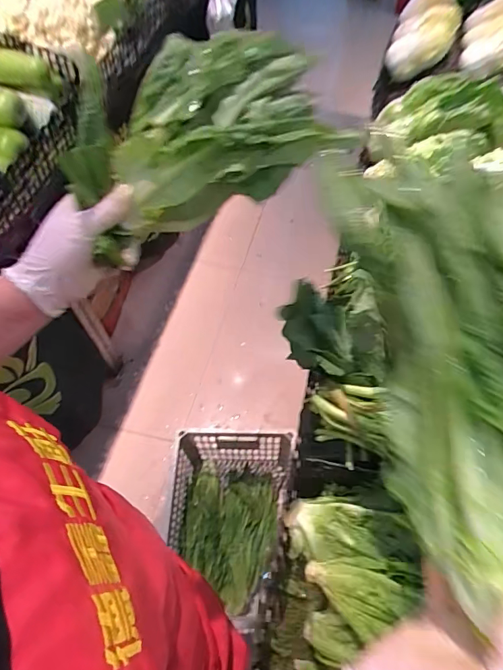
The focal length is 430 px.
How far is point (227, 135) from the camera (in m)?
0.387
